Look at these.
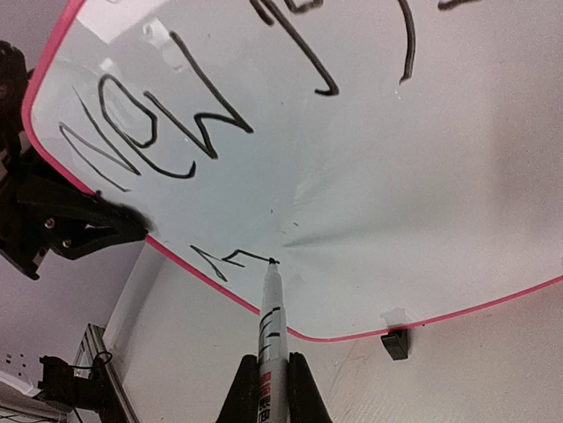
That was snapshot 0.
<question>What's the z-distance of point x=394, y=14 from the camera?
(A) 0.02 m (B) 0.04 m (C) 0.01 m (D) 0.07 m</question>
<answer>(D)</answer>
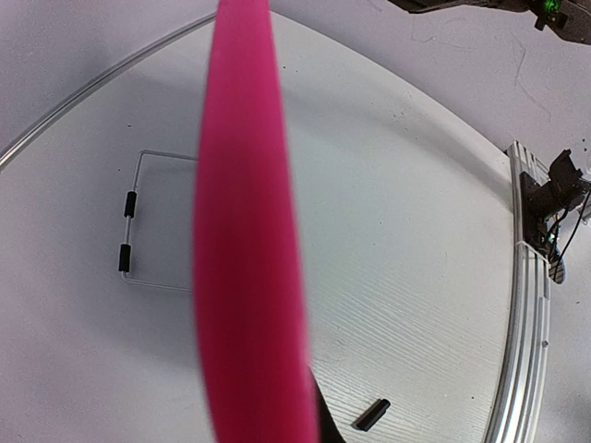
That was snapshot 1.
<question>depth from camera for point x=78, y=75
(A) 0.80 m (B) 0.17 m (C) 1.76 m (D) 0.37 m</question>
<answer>(D)</answer>
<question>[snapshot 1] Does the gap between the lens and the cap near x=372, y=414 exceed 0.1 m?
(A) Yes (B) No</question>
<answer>(A)</answer>
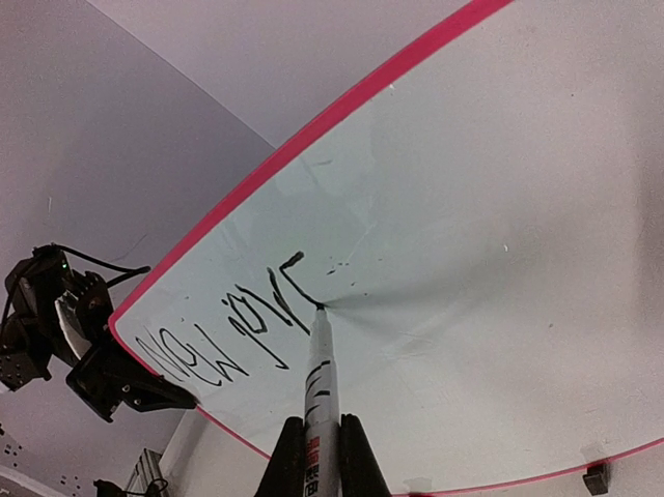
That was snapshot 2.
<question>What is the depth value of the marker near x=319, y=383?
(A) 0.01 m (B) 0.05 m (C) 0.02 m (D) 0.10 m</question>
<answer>(D)</answer>
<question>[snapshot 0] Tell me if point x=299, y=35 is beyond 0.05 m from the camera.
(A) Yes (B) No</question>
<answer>(A)</answer>
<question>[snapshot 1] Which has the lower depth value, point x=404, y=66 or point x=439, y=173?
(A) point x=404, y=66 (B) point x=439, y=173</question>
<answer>(B)</answer>
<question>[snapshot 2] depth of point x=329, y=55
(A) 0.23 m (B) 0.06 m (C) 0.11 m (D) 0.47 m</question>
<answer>(D)</answer>
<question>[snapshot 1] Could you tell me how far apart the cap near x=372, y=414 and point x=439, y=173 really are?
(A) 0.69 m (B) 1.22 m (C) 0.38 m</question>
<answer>(C)</answer>
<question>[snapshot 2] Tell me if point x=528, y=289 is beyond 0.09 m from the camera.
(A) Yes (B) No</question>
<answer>(A)</answer>
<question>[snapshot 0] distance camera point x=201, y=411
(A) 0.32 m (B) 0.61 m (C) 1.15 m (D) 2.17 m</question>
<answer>(A)</answer>
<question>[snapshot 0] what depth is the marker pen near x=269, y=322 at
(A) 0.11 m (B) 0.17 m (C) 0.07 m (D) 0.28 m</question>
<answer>(A)</answer>
